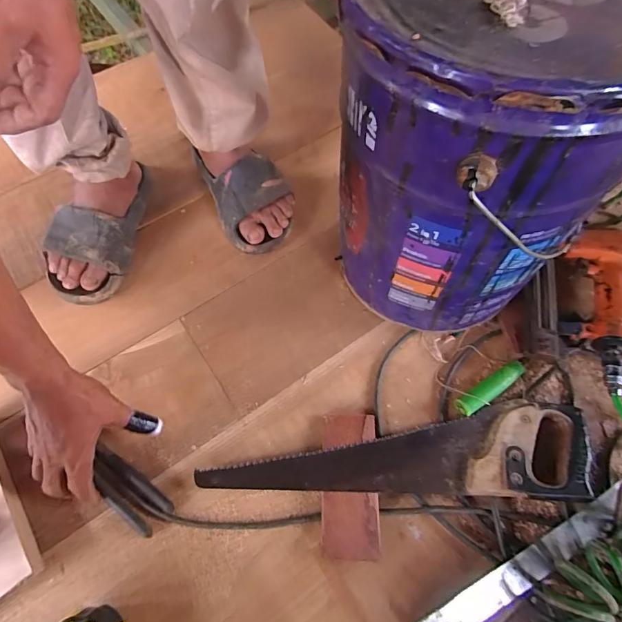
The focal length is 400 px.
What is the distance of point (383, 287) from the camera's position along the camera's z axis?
50.5 centimetres

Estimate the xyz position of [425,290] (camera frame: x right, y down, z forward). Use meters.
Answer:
(0.132, -0.023, 0.468)

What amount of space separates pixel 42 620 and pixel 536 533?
55.1 cm

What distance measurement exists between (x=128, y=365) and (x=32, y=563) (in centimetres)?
23.5

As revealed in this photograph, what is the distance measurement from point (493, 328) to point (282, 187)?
0.376m

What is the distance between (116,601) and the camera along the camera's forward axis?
43.3 centimetres

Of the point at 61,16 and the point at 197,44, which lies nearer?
the point at 61,16

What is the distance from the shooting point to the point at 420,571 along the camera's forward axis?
459 millimetres

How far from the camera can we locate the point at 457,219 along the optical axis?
0.346 metres

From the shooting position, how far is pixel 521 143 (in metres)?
0.266

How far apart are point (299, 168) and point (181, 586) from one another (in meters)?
0.625

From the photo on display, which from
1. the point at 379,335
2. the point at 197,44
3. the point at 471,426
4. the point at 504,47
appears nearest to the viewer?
the point at 504,47

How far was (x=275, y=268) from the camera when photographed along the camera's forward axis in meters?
0.617

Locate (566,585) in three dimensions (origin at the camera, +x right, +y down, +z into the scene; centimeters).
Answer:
(28.2, 30.2, 45.8)

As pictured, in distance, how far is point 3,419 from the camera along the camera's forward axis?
0.498 meters

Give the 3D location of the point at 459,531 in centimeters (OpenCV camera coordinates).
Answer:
(17.0, 25.4, 47.2)

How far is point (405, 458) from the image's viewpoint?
487 millimetres

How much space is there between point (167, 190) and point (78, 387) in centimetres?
38.9

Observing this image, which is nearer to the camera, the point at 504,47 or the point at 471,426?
the point at 504,47

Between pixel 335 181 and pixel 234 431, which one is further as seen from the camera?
pixel 335 181

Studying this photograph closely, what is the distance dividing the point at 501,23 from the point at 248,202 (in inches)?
15.62

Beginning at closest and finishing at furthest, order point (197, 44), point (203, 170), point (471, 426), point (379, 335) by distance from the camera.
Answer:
point (197, 44), point (471, 426), point (379, 335), point (203, 170)

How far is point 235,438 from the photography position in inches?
20.05
